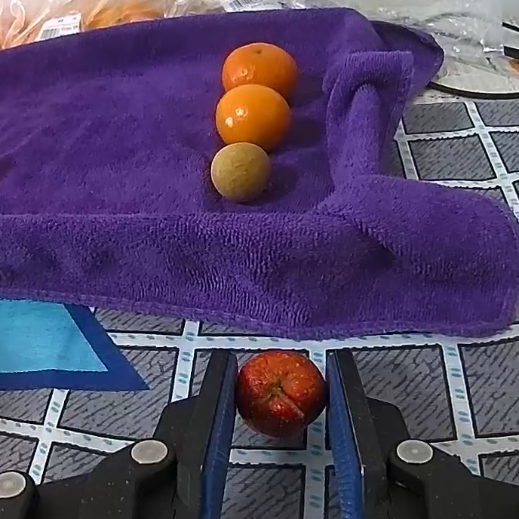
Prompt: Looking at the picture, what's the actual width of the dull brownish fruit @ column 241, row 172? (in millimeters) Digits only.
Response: 24

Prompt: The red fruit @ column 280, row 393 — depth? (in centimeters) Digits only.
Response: 10.8

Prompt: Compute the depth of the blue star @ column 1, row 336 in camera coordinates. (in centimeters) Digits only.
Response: 15.7

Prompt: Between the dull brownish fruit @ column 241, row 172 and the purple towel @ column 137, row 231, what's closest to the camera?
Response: purple towel

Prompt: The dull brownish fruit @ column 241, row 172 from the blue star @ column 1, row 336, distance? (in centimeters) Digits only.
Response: 11.7

